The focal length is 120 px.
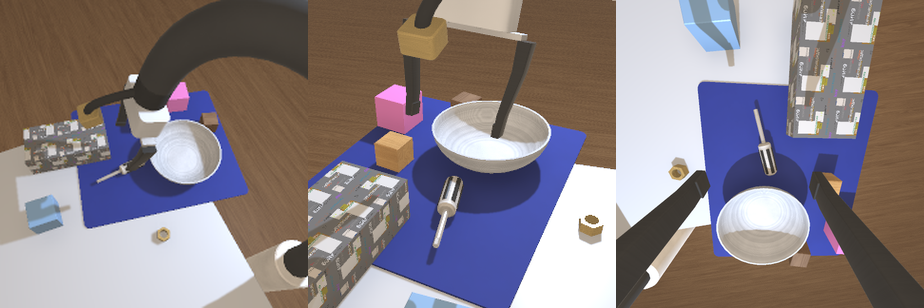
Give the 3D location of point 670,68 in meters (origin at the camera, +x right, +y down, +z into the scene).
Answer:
(-0.160, -0.139, 0.191)

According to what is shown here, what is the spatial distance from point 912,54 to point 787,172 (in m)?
1.523

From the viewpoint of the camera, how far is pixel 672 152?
22.4 centimetres

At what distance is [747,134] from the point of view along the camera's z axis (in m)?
0.218

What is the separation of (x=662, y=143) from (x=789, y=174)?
0.246 m

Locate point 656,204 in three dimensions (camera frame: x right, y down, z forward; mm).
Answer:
(-240, 107, 249)

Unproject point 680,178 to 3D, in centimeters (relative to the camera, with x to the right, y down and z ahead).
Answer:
(-16.8, 4.6, 22.2)

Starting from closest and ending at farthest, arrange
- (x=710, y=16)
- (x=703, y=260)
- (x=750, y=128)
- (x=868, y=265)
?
1. (x=868, y=265)
2. (x=710, y=16)
3. (x=750, y=128)
4. (x=703, y=260)

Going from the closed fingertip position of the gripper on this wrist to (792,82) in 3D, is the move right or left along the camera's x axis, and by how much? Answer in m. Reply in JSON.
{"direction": "right", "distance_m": 0.042}

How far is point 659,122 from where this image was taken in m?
0.210

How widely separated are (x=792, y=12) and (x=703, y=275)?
2224 mm

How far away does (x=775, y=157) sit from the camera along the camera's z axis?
0.757 feet

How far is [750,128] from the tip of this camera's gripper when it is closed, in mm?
132

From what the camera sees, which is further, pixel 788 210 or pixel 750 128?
pixel 788 210

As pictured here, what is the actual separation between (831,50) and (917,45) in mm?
1498

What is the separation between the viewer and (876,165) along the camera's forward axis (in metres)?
1.145

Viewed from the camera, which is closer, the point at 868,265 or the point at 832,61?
the point at 868,265

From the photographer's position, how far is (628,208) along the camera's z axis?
24.9cm

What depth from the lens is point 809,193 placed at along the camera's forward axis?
253 mm

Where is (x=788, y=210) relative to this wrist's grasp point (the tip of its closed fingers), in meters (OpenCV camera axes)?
(0.048, 0.097, 0.145)

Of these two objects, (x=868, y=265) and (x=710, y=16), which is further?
(x=710, y=16)

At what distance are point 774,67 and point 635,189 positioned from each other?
0.355 m

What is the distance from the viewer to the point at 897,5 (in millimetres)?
850

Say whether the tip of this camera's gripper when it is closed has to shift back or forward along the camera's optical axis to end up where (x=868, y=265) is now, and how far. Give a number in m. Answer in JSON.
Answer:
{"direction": "back", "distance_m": 0.054}

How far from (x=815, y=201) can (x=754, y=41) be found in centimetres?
31.3

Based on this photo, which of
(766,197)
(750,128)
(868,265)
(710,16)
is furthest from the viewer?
(766,197)

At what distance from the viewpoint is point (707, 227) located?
1249mm
